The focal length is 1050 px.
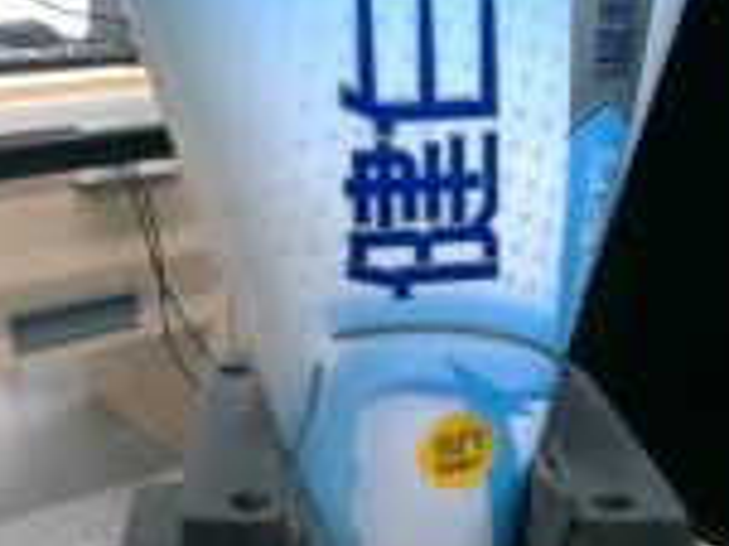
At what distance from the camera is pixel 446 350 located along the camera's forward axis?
81 mm

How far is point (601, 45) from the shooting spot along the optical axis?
80mm

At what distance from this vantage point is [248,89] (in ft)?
0.253

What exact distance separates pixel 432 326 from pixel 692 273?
119.9 cm

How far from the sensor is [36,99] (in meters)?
1.356

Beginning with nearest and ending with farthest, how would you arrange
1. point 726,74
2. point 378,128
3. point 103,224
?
point 378,128 < point 726,74 < point 103,224

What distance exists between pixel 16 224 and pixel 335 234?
1.511 m

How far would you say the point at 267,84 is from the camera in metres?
0.077

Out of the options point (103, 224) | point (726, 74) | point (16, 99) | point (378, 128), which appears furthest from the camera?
point (103, 224)

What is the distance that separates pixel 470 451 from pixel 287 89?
31 mm

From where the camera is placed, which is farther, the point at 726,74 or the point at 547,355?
the point at 726,74

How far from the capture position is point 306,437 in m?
0.083

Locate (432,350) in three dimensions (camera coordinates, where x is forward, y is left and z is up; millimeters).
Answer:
(81, -5, -6)

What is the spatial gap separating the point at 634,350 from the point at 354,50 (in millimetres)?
1288

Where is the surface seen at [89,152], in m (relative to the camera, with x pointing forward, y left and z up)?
(1.301, 0.345, 0.150)

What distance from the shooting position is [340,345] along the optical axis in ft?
0.266

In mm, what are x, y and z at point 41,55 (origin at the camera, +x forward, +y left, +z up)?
(1637, 509, 340)

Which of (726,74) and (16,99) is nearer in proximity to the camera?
(726,74)

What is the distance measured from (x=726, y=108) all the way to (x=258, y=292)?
1158 mm

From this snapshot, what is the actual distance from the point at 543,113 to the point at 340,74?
0.015 meters

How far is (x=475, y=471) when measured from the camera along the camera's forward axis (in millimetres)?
84

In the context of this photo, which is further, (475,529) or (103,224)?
(103,224)

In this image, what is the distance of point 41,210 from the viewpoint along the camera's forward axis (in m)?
1.521
